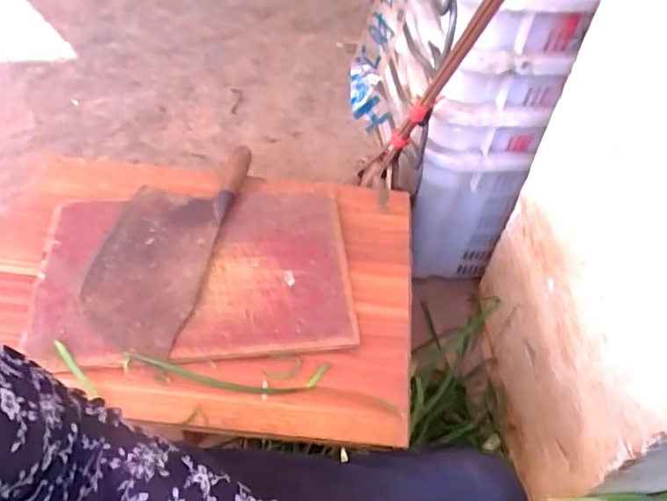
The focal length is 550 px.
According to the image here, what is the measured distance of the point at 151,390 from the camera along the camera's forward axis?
2.022ft

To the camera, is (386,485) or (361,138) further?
(361,138)

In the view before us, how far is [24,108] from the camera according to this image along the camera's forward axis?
4.804 ft

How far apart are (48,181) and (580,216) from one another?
753 mm

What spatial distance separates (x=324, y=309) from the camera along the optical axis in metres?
0.69

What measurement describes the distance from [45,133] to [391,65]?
0.95m

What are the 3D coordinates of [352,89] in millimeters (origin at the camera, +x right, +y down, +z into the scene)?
(31, -259, 891)

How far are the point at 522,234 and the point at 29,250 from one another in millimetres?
700

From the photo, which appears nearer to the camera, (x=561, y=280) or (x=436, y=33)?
(x=561, y=280)

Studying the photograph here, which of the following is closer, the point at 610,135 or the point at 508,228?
the point at 610,135

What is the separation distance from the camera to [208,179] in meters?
0.86

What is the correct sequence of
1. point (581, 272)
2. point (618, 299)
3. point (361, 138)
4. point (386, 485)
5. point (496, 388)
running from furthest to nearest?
point (361, 138), point (496, 388), point (581, 272), point (618, 299), point (386, 485)

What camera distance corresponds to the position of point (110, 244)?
2.372 ft

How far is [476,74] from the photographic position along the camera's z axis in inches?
29.55

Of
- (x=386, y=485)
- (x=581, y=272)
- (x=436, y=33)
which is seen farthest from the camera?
(x=436, y=33)

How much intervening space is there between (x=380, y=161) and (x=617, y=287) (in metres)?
0.41

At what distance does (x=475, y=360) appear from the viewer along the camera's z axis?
0.97 m

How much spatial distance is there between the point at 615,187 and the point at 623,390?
23.1 cm

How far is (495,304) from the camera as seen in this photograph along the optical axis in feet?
2.92

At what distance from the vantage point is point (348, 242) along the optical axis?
791 mm

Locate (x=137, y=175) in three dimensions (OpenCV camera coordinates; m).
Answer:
(-0.305, -0.117, 0.859)

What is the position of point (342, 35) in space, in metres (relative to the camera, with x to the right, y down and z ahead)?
(0.040, -0.967, 2.497)

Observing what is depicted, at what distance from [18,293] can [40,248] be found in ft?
0.22
